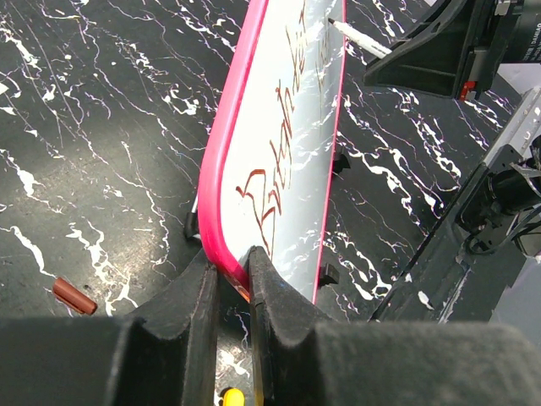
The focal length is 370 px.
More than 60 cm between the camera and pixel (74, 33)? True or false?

false

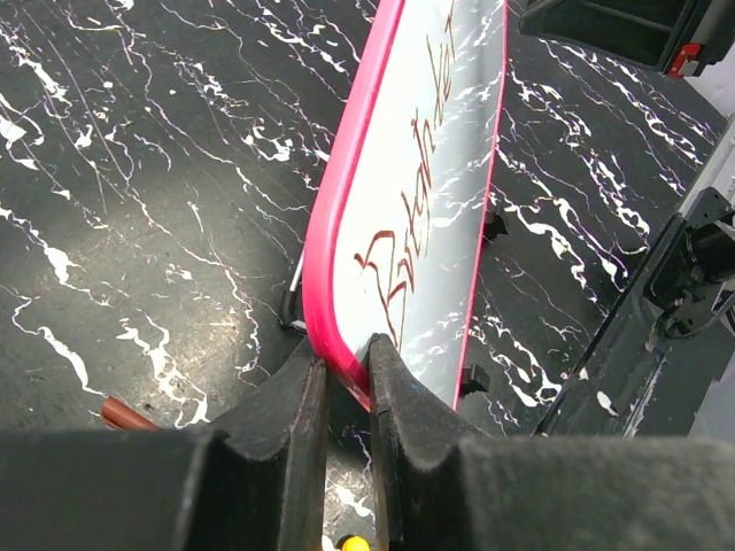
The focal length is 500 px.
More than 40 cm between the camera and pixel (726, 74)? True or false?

true

